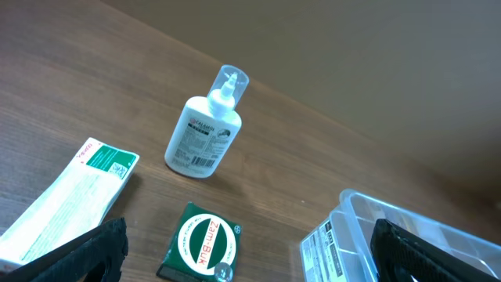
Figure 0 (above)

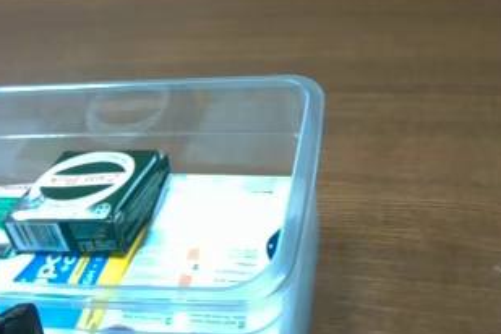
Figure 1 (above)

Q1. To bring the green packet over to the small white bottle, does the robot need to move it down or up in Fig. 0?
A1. up

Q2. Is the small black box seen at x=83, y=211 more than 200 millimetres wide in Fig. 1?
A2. no

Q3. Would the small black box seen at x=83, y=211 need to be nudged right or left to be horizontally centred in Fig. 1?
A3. right

